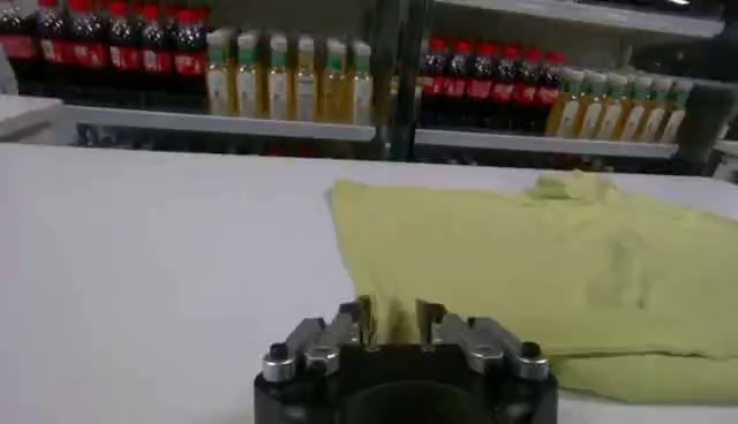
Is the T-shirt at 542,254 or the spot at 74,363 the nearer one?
The spot at 74,363

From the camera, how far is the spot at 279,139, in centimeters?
About 113.6 cm

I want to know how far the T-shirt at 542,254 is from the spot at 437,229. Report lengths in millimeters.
About 102 mm

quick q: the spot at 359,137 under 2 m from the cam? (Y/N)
Y

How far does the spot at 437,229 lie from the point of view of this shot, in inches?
About 15.1 in

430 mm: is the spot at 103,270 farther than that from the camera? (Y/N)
N

